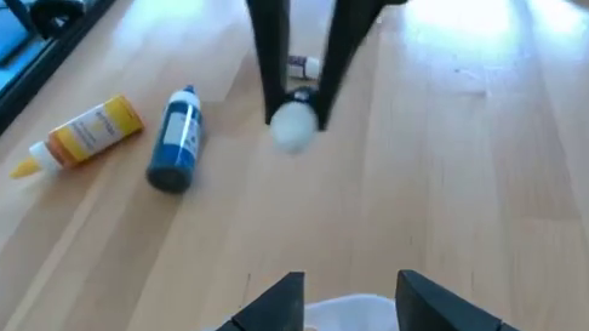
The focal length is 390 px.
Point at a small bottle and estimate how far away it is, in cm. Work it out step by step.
Location: (109, 123)
Edge pixels: (11, 176), (133, 109)
Size in the image = √((133 − 11)² + (176 − 109)²) = 139 px
Actual size ≈ 12.0 cm
Depth = focal length × actual size / size in the image = 390 × 12.0 / 139 = 33.7 cm
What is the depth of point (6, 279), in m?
0.298
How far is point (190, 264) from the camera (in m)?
0.279
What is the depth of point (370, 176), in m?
0.299
